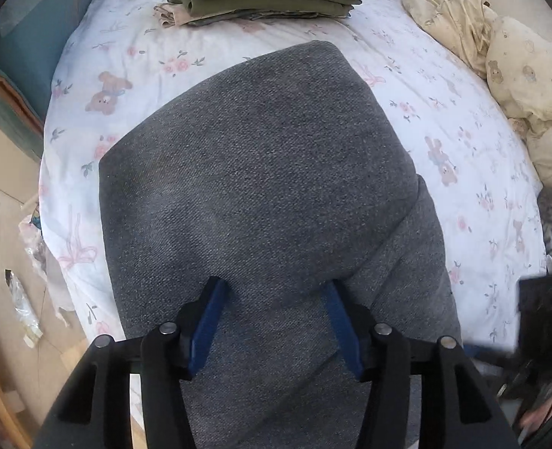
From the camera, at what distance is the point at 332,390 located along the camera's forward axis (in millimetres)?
114

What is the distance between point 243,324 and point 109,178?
12.9 cm

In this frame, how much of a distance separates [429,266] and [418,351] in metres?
0.083

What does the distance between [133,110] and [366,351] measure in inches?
10.47

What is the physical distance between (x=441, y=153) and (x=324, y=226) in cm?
26.4

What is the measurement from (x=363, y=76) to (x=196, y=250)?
0.311 meters

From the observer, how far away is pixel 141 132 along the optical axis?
0.127 meters

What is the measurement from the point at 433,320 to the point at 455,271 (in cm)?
12.4

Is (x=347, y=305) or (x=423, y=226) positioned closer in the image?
(x=347, y=305)

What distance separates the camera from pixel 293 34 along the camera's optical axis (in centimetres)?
26.1

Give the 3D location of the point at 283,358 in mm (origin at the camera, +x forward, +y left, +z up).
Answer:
(115, -4, -75)

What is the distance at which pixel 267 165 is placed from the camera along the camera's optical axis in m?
0.117

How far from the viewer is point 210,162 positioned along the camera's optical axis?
0.119 metres

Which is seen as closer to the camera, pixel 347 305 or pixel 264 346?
pixel 347 305

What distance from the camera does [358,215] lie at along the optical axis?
0.388ft

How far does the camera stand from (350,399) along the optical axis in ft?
0.370

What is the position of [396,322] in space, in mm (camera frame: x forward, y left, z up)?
(123, -76, -61)

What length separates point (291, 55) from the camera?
0.373 feet

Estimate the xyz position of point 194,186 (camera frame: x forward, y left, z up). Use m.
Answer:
(0.120, 0.044, 0.021)

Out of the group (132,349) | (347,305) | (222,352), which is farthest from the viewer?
(222,352)

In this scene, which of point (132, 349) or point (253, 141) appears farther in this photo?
point (253, 141)

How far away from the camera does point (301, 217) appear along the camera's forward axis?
0.386ft

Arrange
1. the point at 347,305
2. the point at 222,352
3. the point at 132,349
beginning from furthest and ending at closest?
the point at 222,352 > the point at 347,305 > the point at 132,349
